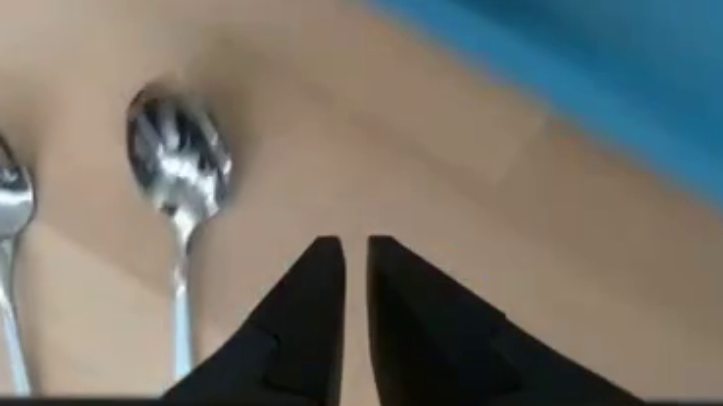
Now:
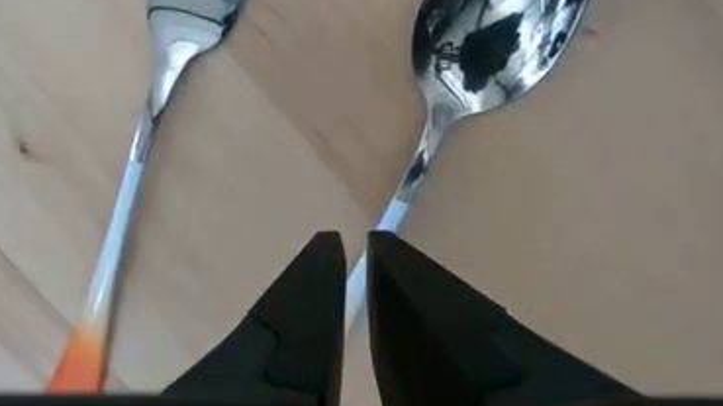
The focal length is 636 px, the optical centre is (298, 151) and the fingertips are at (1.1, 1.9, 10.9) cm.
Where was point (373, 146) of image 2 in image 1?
[152, 254]
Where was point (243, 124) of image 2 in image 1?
[69, 265]
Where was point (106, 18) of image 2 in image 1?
out of view
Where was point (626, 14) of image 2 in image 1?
[282, 117]
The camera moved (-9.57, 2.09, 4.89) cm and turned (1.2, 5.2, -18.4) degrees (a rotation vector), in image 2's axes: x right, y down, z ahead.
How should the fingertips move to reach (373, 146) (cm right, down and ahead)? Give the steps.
Same point in image 1: (152, 254)
Lens distortion: small
Corrected for the turn = (152, 254) rotated by (-1.2, -5.2, 18.4) degrees = (62, 208)
Disparity in x = 62 - 373 = -311 px
Pixels from centre = 62 - 298 = -236 px
Depth = (focal length * move right - pixels from centre * move ahead) / disparity = (636 * (-9.57) - (-236) * 4.89) / (-311) = (-6086.52 - (-1154.04)) / (-311) = -4932.48 / (-311) = 15.9 cm
Right of the camera = (x - centre x) * depth / focal length = (373 - 298) * 15.9 / 636 = 1.9 cm
Down from the camera = (y - centre y) * depth / focal length = (146 - 151) * 15.9 / 636 = -0.1 cm
From the fingertips = (right, down, depth) - fingertips = (1.9, -0.1, 15.9) - (1.1, 1.9, 10.9) = (0.8, -2.0, 5.0) cm
Would the fingertips close on that exact spot? no
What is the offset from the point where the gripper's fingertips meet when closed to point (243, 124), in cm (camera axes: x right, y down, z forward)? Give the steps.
Same point in image 1: (69, 265)
Lens distortion: small
Corrected for the turn = (69, 265) rotated by (-1.2, -5.2, 18.4) degrees = (-26, 192)
Disparity in x = -26 - 243 = -269 px
Pixels from centre = -26 - 298 = -324 px
Depth = (focal length * move right - pixels from centre * move ahead) / disparity = (636 * (-9.57) - (-324) * 4.89) / (-269) = (-6086.52 - (-1584.36)) / (-269) = -4502.16 / (-269) = 16.7 cm
Right of the camera = (x - centre x) * depth / focal length = (243 - 298) * 16.7 / 636 = -1.4 cm
Down from the camera = (y - centre y) * depth / focal length = (124 - 151) * 16.7 / 636 = -0.7 cm
From the fingertips = (right, down, depth) - fingertips = (-1.4, -0.7, 16.7) - (1.1, 1.9, 10.9) = (-2.5, -2.6, 5.8) cm
Would the fingertips close on that exact spot? no
